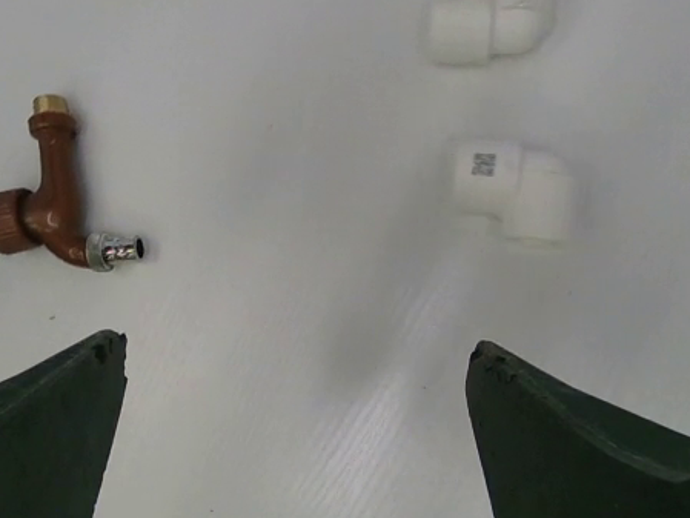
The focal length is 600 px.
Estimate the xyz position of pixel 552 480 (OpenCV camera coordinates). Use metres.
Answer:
(0.034, 0.036, 0.100)

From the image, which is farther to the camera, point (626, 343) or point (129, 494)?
point (129, 494)

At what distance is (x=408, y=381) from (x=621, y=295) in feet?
0.361

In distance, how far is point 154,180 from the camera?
1.138ft

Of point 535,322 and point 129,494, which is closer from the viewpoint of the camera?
point 535,322

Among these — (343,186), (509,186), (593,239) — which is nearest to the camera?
(509,186)

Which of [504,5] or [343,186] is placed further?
[343,186]

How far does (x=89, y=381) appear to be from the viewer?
0.398ft

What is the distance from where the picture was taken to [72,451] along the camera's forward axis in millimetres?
112

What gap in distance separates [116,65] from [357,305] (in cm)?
20.8

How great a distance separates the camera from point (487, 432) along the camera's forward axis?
0.134 meters

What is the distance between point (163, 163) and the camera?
0.347 m

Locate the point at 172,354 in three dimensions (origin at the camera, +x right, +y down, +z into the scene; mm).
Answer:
(-98, 54, 334)

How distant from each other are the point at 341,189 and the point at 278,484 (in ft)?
0.529

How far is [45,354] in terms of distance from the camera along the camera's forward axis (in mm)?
349

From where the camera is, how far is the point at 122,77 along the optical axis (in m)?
0.358

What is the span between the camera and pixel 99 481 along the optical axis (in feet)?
0.422

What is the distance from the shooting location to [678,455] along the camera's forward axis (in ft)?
0.260

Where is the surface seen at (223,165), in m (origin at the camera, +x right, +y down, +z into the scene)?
(-0.069, -0.053, 0.340)

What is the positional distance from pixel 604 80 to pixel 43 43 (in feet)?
1.078

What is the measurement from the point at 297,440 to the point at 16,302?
195 millimetres

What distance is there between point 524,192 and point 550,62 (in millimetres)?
82

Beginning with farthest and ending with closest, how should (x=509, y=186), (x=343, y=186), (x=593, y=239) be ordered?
(x=343, y=186)
(x=593, y=239)
(x=509, y=186)
